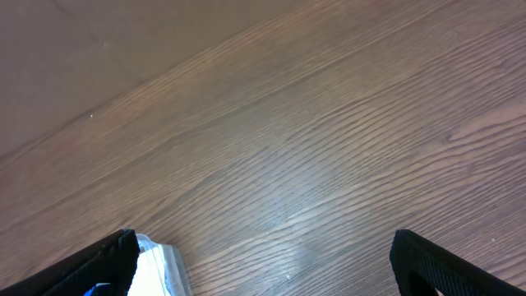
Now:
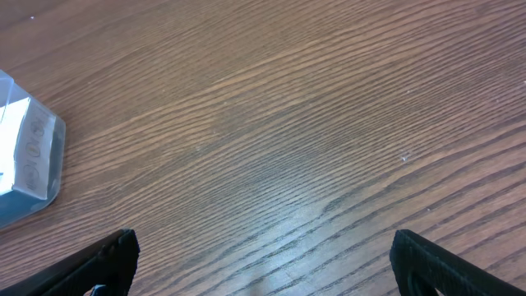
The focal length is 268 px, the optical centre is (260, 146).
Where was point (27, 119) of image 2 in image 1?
[167, 266]
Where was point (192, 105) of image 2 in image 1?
[275, 238]
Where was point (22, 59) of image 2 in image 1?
[105, 170]
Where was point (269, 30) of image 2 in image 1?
[321, 168]
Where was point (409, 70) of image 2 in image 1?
[424, 221]
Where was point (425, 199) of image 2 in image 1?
out of view
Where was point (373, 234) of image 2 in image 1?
out of view
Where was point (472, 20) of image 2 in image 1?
[465, 179]
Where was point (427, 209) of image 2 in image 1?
out of view
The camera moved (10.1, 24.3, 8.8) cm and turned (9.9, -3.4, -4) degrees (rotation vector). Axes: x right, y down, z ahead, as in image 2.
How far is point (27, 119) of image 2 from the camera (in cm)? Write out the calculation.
Same point in image 1: (167, 266)
Lens distortion: small
With the camera's turn undone = (167, 266) rotated by (-9.9, 3.4, 4) degrees = (166, 316)
Shift in y = 316 - 119 = 197 px
Pixels from centre = 316 - 146 = 170 px
Depth = (focal length * move down - pixels from centre * move ahead) / shift = (268 * 24.3 - 170 * 8.8) / 197 = (6512.4 - 1496) / 197 = 5016.4 / 197 = 25.5 cm
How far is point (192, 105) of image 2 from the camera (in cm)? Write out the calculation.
Same point in image 1: (275, 238)
Lens distortion: small
With the camera's turn undone = (275, 238) rotated by (-9.9, 3.4, 4) degrees = (284, 296)
Shift in y = 296 - 105 = 191 px
Pixels from centre = 296 - 146 = 150 px
Depth = (focal length * move down - pixels from centre * move ahead) / shift = (268 * 24.3 - 150 * 8.8) / 191 = (6512.4 - 1320) / 191 = 5192.4 / 191 = 27.2 cm
